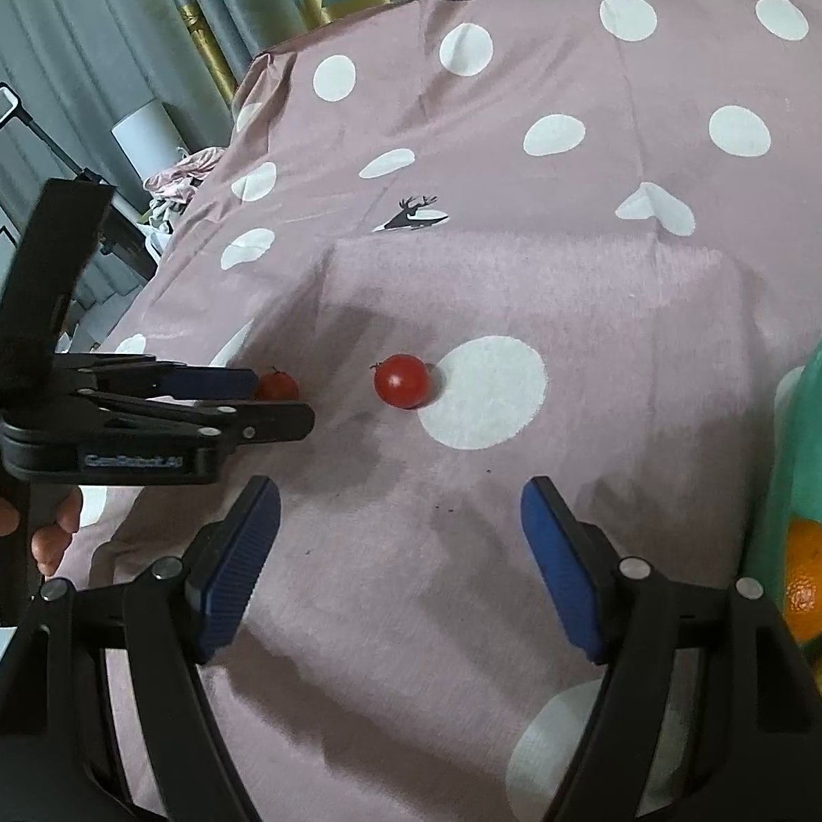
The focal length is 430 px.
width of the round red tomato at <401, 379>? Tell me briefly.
Close to 0.029 m.
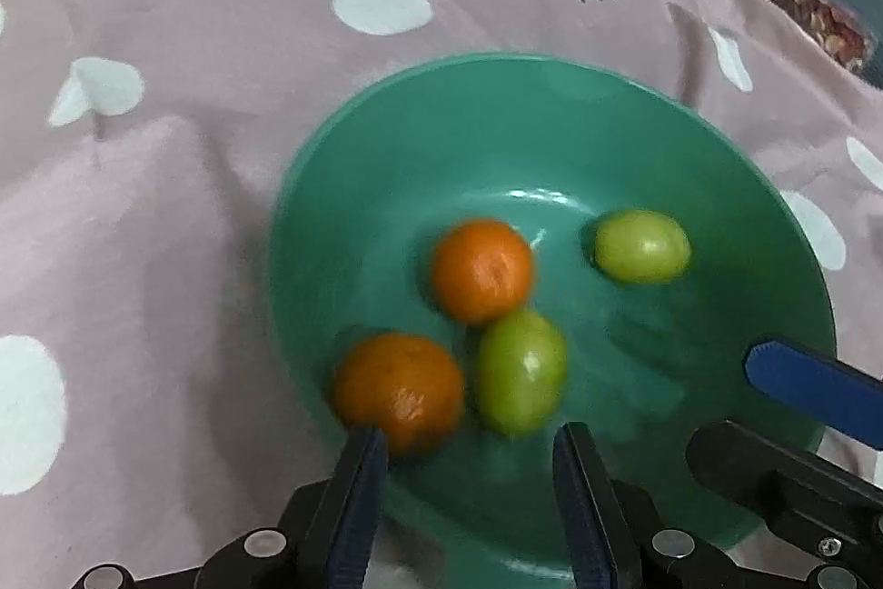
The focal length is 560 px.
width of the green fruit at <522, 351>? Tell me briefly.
Close to 0.033 m.
